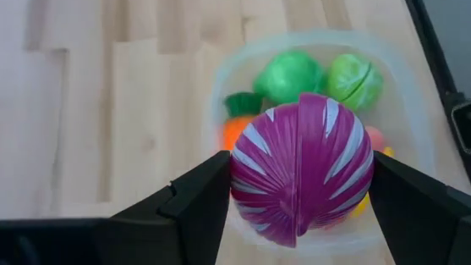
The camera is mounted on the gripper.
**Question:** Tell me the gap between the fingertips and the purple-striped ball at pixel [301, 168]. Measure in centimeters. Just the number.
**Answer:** 2

